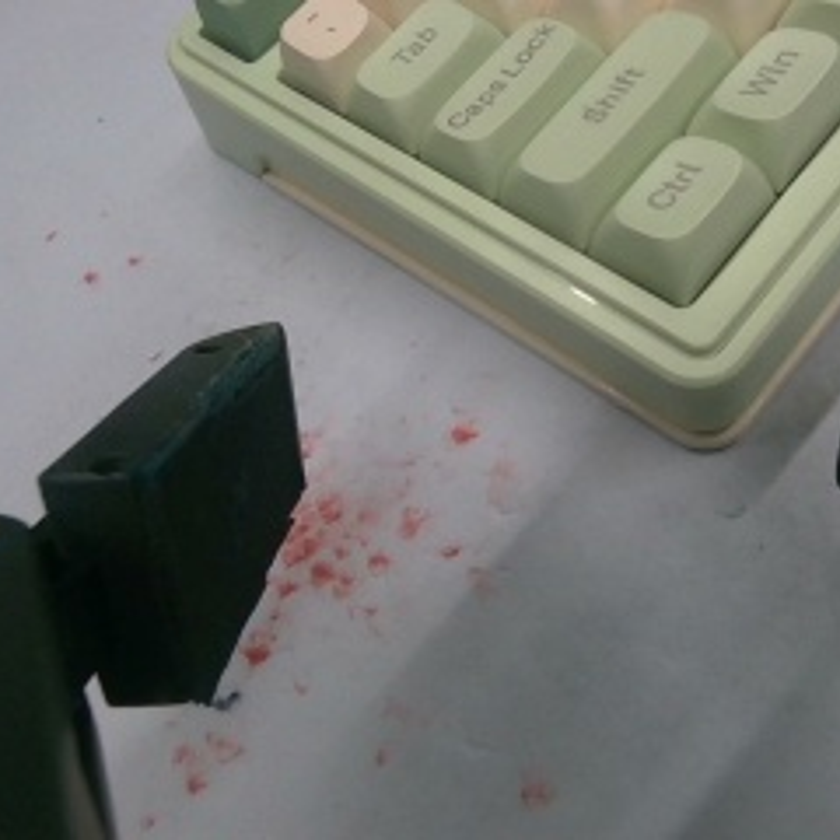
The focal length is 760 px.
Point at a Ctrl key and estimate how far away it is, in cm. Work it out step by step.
Pixel: (673, 229)
Endpoints: (633, 280), (735, 151)
Apparent size = √((735 - 633)² + (280 - 151)²) = 164 px
Actual size ≈ 2.2 cm
Depth = focal length · actual size / apparent size = 760 · 2.2 / 164 = 10.2 cm
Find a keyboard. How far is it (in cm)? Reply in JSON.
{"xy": [642, 169], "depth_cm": 11.4}
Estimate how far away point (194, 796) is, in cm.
11.9
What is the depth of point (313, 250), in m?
0.163
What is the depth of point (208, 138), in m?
0.182
